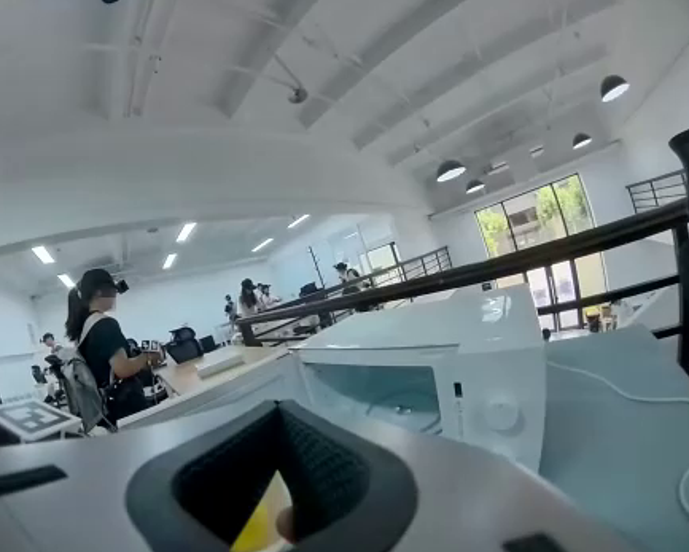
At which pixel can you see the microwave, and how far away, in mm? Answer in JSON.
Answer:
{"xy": [439, 377], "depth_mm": 291}

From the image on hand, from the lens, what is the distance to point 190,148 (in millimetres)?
2242

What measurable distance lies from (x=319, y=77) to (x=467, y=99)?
2.936 meters

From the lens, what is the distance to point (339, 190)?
13.519ft

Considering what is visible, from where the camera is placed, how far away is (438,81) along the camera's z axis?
3.554 m

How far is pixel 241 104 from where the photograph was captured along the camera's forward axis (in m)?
2.428

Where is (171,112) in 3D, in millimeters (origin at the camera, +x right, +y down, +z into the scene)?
(-1912, -2013, 2047)

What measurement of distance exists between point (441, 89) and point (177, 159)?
13.998 ft

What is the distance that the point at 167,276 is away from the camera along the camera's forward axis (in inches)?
158.27

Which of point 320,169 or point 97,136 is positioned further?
point 320,169

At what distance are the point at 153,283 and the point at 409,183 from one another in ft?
21.629

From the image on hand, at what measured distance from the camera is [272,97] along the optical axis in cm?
282.0

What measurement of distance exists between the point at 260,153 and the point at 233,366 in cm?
287.4

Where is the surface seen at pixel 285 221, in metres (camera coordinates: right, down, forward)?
(-1.265, -1.213, 5.146)

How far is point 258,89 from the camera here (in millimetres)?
2535

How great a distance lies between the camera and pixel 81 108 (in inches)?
48.36

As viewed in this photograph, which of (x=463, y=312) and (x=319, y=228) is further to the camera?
(x=319, y=228)

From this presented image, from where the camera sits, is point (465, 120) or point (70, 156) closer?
point (70, 156)
